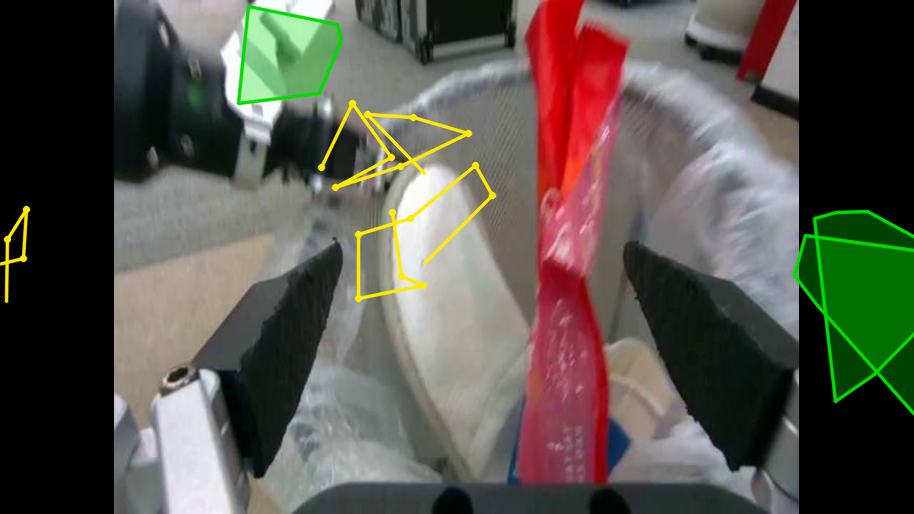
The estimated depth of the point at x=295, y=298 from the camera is 9 centimeters.
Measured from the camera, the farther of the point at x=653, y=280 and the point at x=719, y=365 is the point at x=653, y=280.
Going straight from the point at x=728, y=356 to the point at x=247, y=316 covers 11 centimeters.
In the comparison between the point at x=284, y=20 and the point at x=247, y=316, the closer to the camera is the point at x=247, y=316.
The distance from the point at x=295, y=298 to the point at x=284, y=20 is 12 centimeters.
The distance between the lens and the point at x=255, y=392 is 7 centimeters.
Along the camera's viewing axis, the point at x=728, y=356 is 8 centimeters out.
